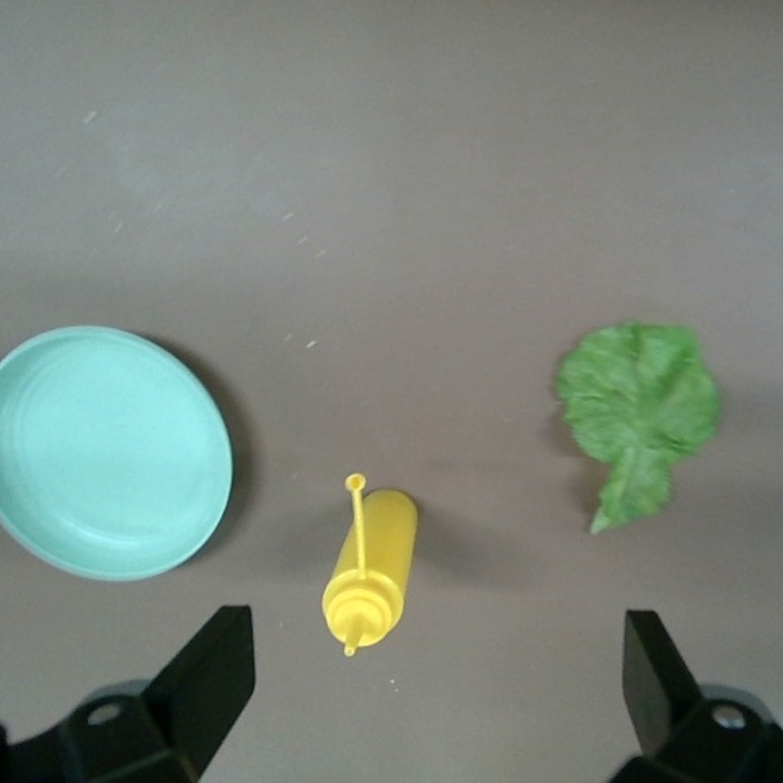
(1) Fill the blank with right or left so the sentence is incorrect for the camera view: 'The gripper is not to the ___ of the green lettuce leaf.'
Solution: Left
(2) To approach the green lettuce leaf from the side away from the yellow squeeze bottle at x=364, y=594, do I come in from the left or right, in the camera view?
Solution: Right
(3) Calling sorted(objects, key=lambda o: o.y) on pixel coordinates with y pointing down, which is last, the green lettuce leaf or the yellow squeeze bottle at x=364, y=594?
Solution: The yellow squeeze bottle
